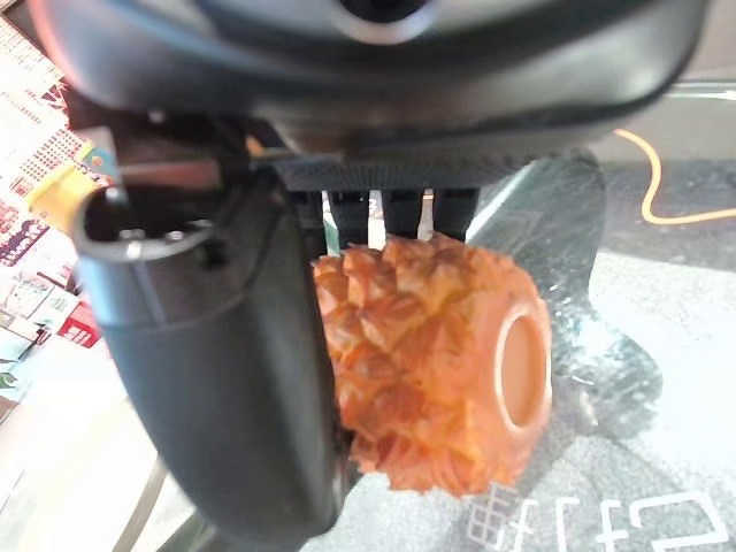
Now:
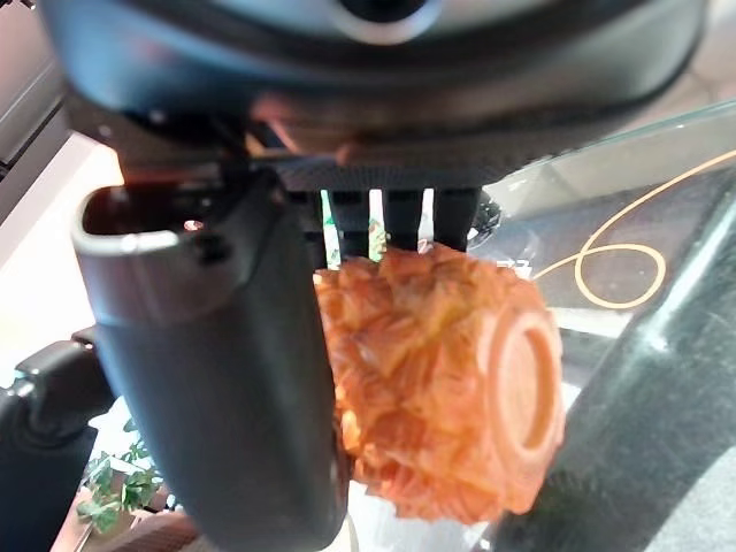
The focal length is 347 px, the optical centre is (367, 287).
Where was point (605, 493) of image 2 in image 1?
hidden
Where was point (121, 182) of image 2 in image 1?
on the gripper
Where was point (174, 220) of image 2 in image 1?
on the gripper
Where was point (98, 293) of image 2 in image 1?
on the gripper
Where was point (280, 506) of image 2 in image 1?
on the gripper
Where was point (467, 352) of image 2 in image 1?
moved
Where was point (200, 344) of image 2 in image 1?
on the gripper
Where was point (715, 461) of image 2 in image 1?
hidden
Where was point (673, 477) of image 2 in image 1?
hidden
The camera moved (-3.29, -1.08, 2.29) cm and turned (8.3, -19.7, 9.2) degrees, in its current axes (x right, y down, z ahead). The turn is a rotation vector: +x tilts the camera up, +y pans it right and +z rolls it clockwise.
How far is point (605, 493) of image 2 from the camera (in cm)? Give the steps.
Same point in image 1: hidden, so can't triangulate
Estimated depth: about 18.4 cm
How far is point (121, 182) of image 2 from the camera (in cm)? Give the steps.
Same point in image 1: it moves with the camera, so can't triangulate
Estimated depth: about 5.1 cm
